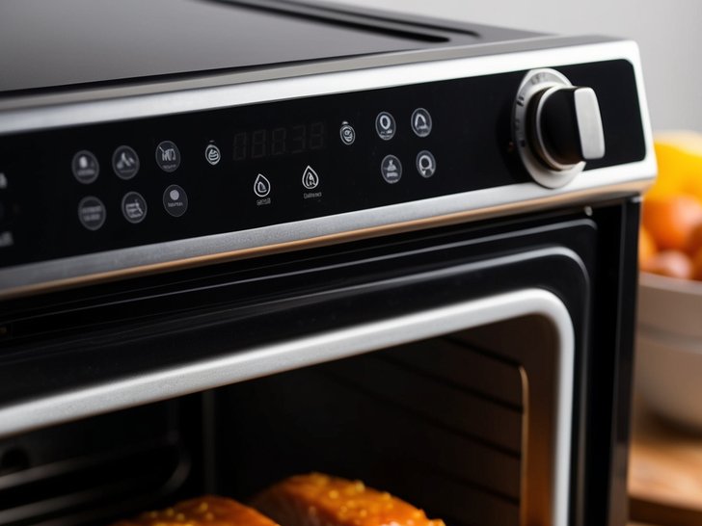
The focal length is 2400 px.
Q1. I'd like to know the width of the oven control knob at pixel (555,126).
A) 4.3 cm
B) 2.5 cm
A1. A

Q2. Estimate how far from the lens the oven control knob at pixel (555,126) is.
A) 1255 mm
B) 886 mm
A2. B

